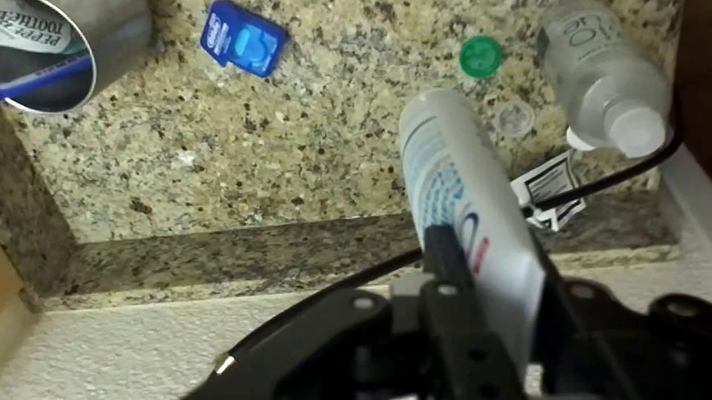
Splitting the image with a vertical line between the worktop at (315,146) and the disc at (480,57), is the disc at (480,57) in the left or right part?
Right.
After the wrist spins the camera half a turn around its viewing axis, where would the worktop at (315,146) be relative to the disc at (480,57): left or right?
Right.
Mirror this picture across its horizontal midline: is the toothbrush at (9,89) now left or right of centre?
Left.
